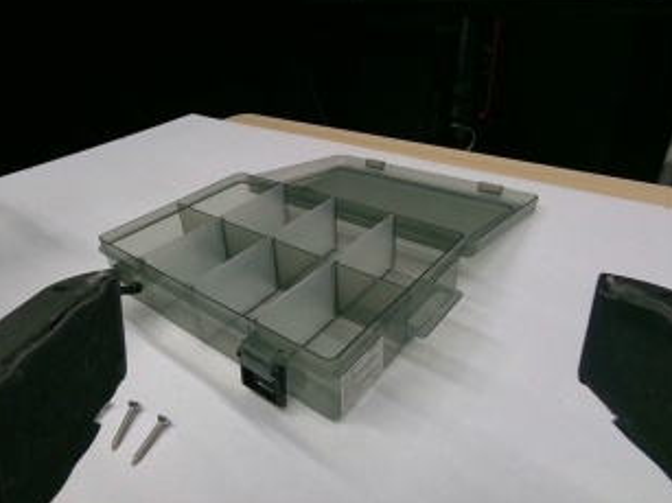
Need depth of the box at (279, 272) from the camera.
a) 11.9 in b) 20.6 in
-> a
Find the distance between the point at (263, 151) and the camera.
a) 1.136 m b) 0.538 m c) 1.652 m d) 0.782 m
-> b
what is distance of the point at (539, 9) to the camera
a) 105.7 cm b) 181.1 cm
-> a
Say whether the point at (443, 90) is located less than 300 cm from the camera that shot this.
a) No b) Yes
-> b
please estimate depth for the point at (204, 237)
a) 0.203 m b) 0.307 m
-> b
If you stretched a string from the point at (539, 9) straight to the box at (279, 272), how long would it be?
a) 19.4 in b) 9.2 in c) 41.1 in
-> c
